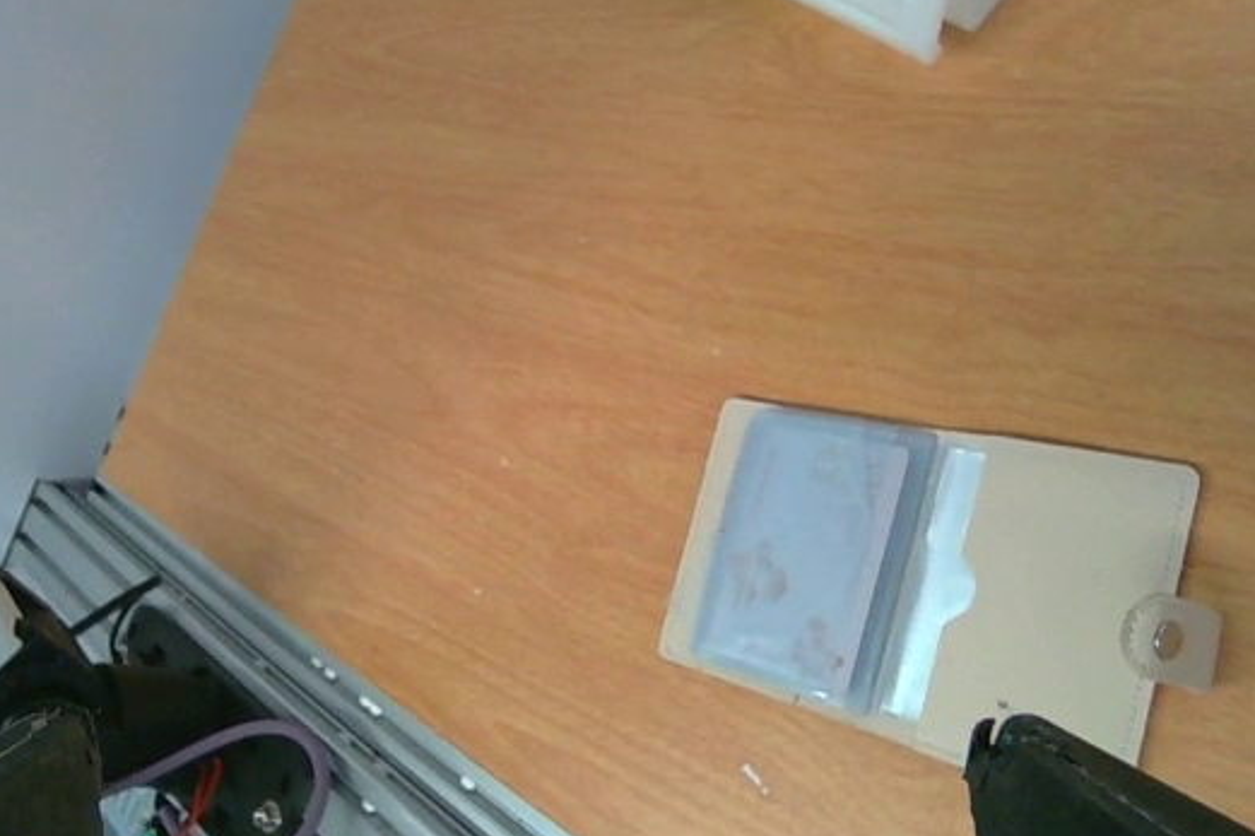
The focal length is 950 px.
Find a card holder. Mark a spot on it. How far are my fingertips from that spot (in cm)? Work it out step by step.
Where the fingertips would meet: at (531, 765), depth: about 9.5 cm
Card holder: at (909, 581), depth: about 30.8 cm
Forward = object depth - fingertip depth = 30.8 - 9.5 = 21.3 cm
Right of the fingertips: about 12.5 cm
Down from the fingertips: about 1.6 cm
Distance = sqrt(forward^2 + right^2 + down^2) = sqrt(21.3^2 + 12.5^2 + 1.6^2) = 24.7 cm
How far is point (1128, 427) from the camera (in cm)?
28.8
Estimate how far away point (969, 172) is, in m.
0.340
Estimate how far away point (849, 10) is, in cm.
35.0
